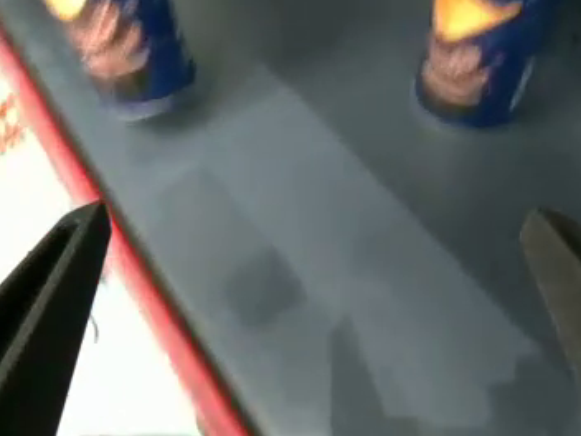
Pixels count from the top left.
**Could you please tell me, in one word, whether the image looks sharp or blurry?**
Blurry

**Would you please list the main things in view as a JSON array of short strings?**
["blue can-like container at upper left", "blue can-like container at upper right", "dark grey surface", "red edge strip", "white area with red markings", "dark gripper finger at left", "dark gripper finger at right"]

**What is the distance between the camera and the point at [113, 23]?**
From the viewpoint of this photo, the point at [113, 23] is 0.296 metres away.

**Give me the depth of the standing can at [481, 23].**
The z-distance from the camera to the standing can at [481, 23] is 0.260 metres.

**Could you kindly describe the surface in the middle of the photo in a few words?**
A flat, dark grey surface

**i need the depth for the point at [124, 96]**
The camera sees the point at [124, 96] at a depth of 0.334 metres.

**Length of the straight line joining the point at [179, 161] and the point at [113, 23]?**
The estimated distance from the point at [113, 23] to the point at [179, 161] is 0.091 metres.

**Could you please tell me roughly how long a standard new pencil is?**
About 19 centimetres

